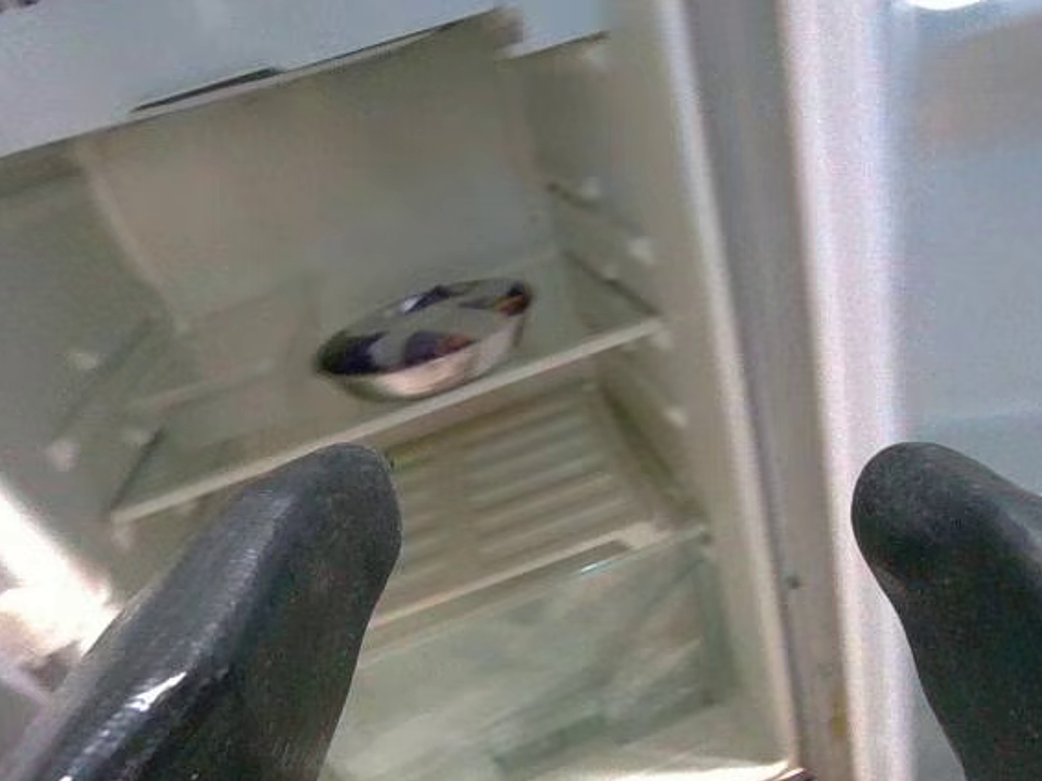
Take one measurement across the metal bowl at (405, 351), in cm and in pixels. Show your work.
True size ~ 14.1 cm
Edge pixels: (333, 379), (531, 304)
Size in the image = sqrt((531 - 333)**2 + (379 - 304)**2) = 212 px
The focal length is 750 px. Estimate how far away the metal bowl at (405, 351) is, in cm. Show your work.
Distance = focal length * true size / size in the image = 750 * 14.1 / 212 = 49.9 cm
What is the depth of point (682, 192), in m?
0.401
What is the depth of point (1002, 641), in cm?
7.3
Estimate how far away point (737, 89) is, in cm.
33.2
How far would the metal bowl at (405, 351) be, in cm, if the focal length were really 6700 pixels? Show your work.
Distance = focal length * true size / size in the image = 6700 * 14.1 / 212 = 445.6 cm
